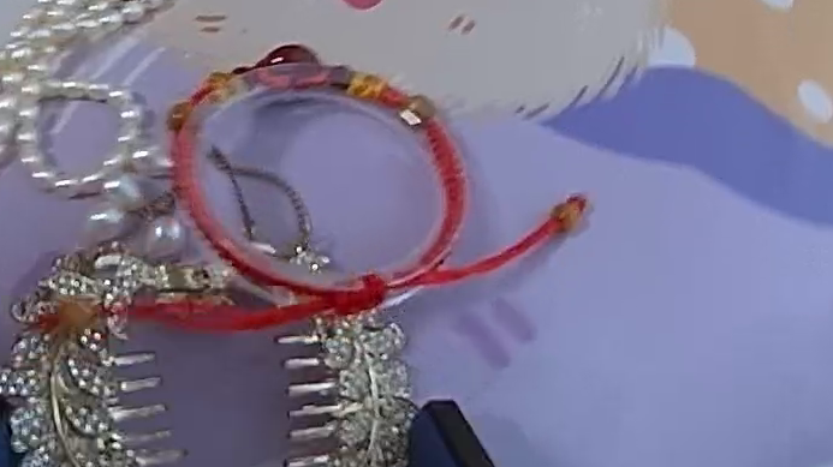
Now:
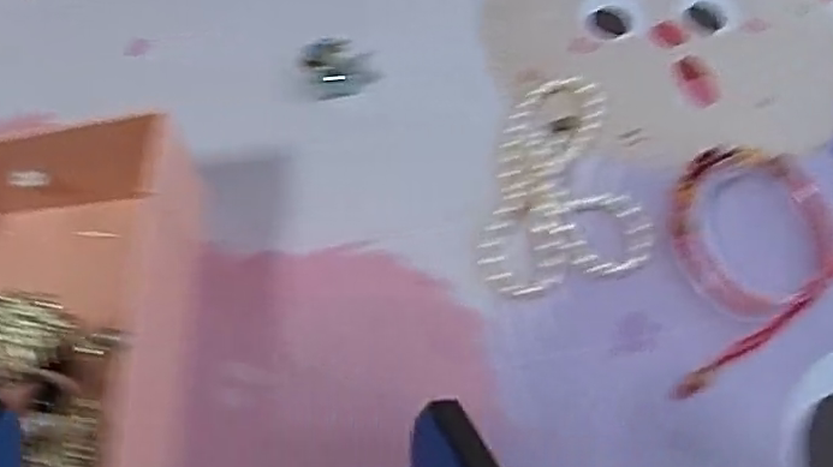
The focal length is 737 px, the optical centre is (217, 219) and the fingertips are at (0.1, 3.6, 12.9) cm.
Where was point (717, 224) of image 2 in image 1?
[261, 159]
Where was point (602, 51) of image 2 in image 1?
out of view
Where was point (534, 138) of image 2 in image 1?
out of view
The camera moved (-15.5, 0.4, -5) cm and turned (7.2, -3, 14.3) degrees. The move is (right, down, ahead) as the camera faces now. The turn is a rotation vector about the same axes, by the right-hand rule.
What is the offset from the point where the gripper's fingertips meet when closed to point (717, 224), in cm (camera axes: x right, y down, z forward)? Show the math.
In image 1: (261, 159)
Lens distortion: too large to triangulate
Estimated depth ≈ 21.0 cm
Right of the camera ≈ 17.1 cm
Down from the camera ≈ 0.2 cm
From the fingertips = (right, down, depth) − fingertips = (17.1, 0.2, 21.0) − (0.1, 3.6, 12.9) = (17.0, -3.4, 8.1) cm
If I closed now, would that point be between the fingertips? no
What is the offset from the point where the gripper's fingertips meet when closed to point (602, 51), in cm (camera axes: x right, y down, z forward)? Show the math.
In image 1: out of view, so can't triangulate
Estimated depth ≈ 26.3 cm
Right of the camera ≈ 15.5 cm
Down from the camera ≈ -6.8 cm
From the fingertips = (right, down, depth) − fingertips = (15.5, -6.8, 26.3) − (0.1, 3.6, 12.9) = (15.4, -10.4, 13.4) cm
If I closed now, would that point be between the fingertips? no
